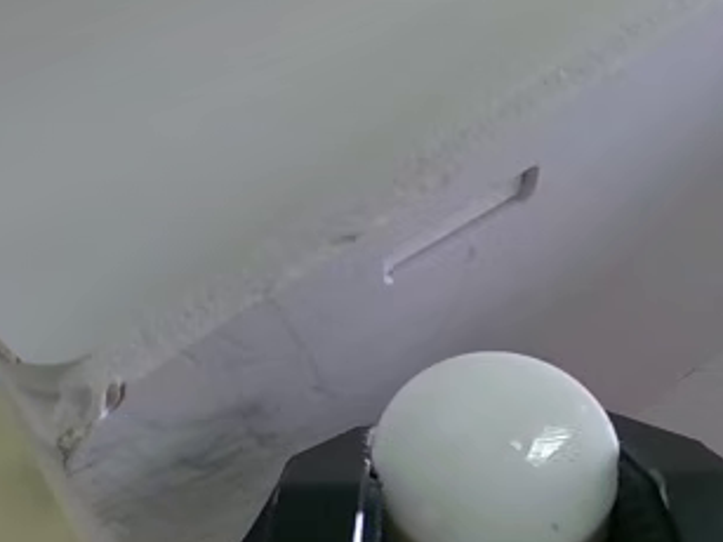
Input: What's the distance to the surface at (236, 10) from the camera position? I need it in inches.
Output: 4.3 in
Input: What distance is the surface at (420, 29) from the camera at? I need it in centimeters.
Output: 10.5 cm
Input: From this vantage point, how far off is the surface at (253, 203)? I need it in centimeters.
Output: 8.9 cm
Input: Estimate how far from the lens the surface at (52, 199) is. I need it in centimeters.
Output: 9.3 cm
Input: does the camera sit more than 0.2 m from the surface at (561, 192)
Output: Nope
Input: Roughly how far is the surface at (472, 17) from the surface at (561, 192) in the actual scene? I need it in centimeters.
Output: 2.2 cm
